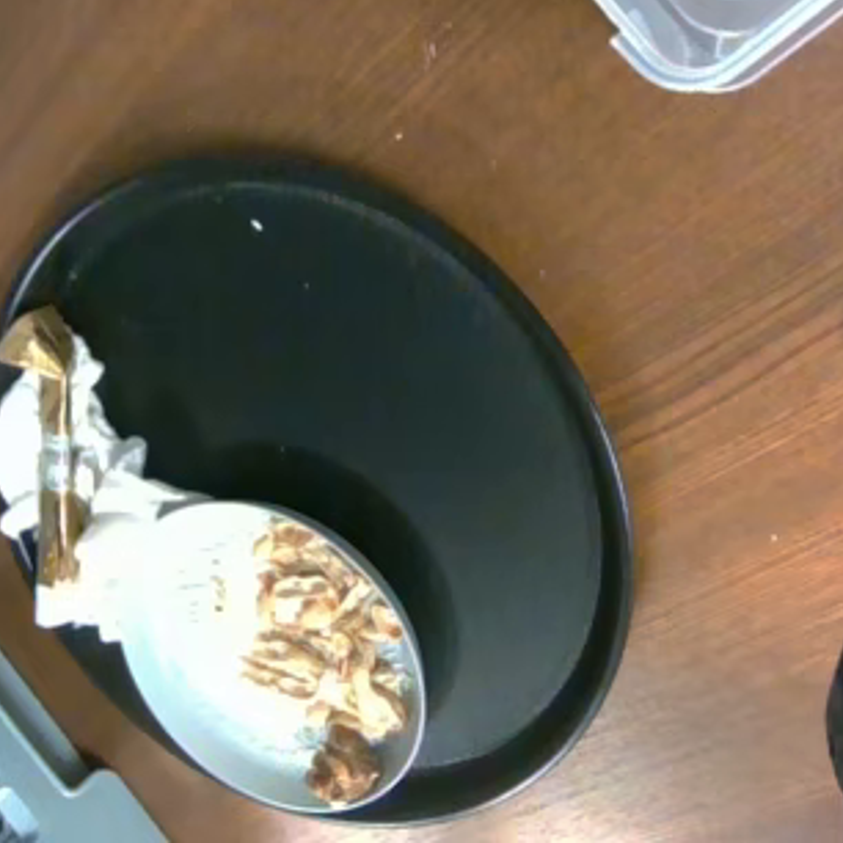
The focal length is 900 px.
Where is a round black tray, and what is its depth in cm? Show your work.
Location: (342, 384)
Edges: (160, 167), (567, 750)
Size in pixels = √((567 - 160)² + (750 - 167)²) = 711 px
Physical size ≈ 33.5 cm
Distance = focal length × physical size / size in pixels = 900 × 33.5 / 711 = 42.4 cm
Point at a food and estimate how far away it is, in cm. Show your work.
Location: (331, 623)
Edges: (260, 543), (376, 740)
Size in pixels = √((376 - 260)² + (740 - 543)²) = 229 px
Physical size ≈ 12.2 cm
Distance = focal length × physical size / size in pixels = 900 × 12.2 / 229 = 47.9 cm
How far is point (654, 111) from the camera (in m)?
0.346
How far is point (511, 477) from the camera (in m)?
0.410
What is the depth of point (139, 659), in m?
0.509
